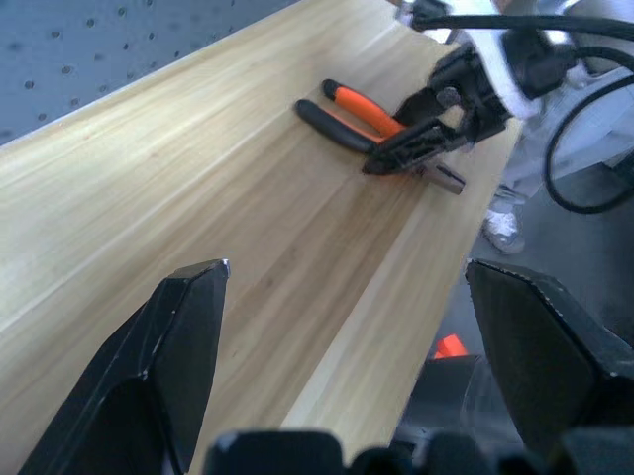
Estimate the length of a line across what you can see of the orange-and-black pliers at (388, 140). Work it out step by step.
Physical size ≈ 12.7 cm
Opposite edges: (296, 106), (440, 160)
Size in the image = √((440 − 296)² + (160 − 106)²) = 154 px
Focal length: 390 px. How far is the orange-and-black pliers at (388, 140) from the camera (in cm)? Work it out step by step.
Distance from the camera = focal length × physical size / size in the image = 390 × 12.7 / 154 = 32.2 cm
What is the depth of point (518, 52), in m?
0.22
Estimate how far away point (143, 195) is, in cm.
24.5
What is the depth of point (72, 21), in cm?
22.7
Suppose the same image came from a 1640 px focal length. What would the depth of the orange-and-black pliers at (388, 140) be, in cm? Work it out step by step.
Distance from the camera = focal length × physical size / size in the image = 1640 × 12.7 / 154 = 135.2 cm
